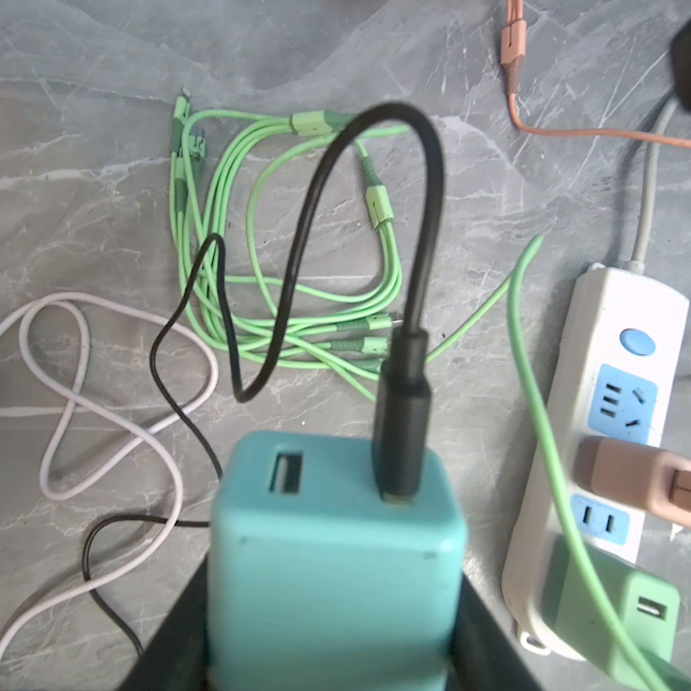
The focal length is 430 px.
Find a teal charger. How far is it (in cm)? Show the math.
Position in the image: (331, 565)
Opposite edges: (208, 561), (460, 583)
Apparent size = sqrt((460 - 208)**2 + (583 - 561)**2) = 253 px
True size ~ 3.9 cm
Distance = focal length * true size / apparent size = 430 * 3.9 / 253 = 6.6 cm
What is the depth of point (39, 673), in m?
0.218
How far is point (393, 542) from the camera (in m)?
0.064
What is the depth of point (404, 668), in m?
0.068
